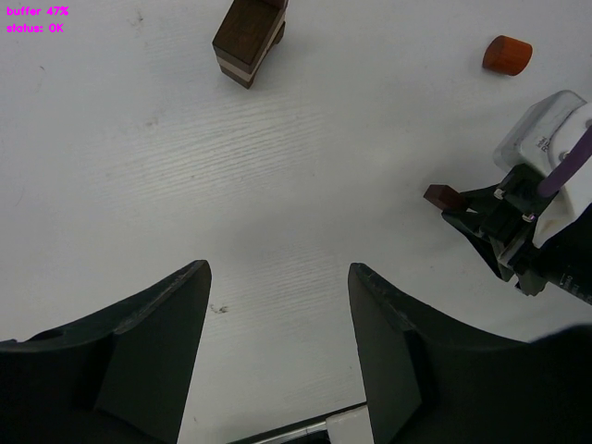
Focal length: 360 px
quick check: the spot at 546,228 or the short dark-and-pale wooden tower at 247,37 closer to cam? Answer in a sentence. That's the spot at 546,228.
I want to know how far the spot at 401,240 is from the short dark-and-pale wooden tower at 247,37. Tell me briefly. Best guess: 231 millimetres.
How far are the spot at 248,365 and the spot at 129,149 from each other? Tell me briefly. About 236 millimetres apart.
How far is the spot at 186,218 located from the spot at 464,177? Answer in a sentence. The distance is about 276 millimetres.
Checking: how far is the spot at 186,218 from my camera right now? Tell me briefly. Looks like 339 millimetres.
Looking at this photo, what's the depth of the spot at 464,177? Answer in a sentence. Its depth is about 359 millimetres.
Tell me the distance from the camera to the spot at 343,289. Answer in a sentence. It's 360 millimetres away.
